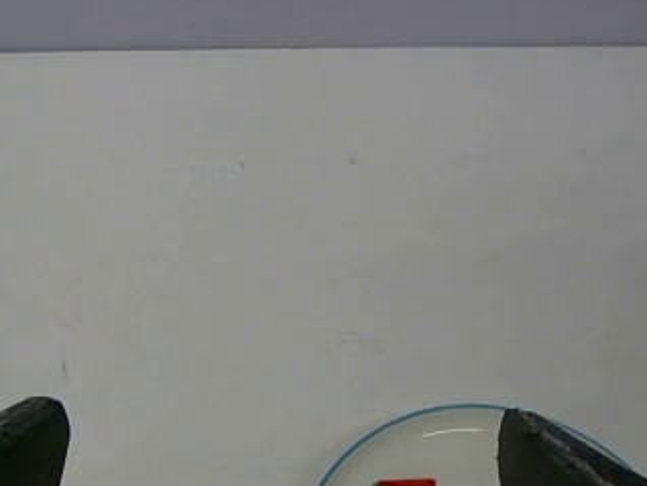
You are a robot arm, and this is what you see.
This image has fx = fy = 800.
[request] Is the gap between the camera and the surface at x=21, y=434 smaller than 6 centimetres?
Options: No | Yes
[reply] No
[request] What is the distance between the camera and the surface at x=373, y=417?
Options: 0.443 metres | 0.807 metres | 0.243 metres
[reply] 0.443 metres
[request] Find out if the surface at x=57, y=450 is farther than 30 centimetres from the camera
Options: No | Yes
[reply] No
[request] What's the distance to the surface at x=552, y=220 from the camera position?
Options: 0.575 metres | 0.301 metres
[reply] 0.575 metres
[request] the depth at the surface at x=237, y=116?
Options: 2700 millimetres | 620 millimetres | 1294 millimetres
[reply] 620 millimetres
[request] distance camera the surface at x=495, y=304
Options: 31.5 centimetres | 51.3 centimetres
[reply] 51.3 centimetres
